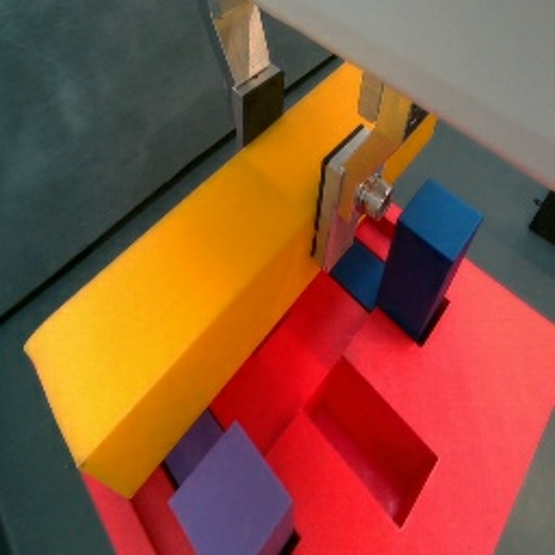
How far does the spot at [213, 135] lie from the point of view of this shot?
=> 14.3in
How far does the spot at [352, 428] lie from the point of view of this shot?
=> 8.6in
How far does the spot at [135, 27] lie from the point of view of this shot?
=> 12.6in
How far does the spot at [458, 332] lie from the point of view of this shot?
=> 7.8in
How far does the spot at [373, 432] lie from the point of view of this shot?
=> 8.0in
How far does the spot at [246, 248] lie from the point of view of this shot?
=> 4.5in
